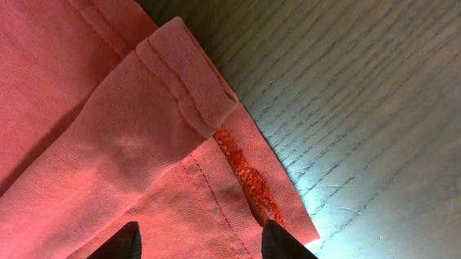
Question: What vertical offset, in the gripper frame, lies between the red cloth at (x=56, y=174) and the gripper's approach axis? Answer in centimeters.
Answer: up 1.1 cm

Question: How far laterally do the gripper fingers have to travel to be aligned with the red cloth? Answer in centimeters.
Answer: left 6.3 cm

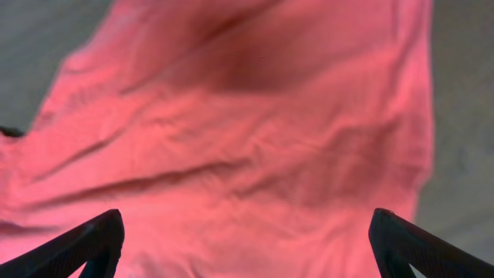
Question: How far laterally do the gripper fingers have to travel to be aligned with the red cloth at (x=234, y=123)? Answer in centimeters.
Answer: left 1.3 cm

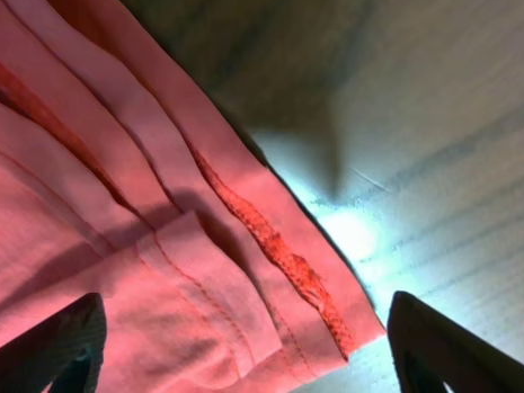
Question: How far laterally do the gripper fingers have to travel to be aligned with the red cloth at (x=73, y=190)? Answer in centimeters.
Answer: left 5.1 cm

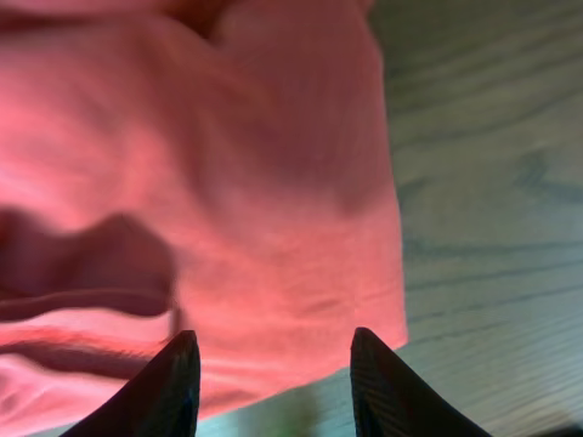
Question: How far laterally do the gripper fingers have to travel to be aligned with the red cloth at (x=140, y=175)? Answer in centimeters.
Answer: left 5.0 cm

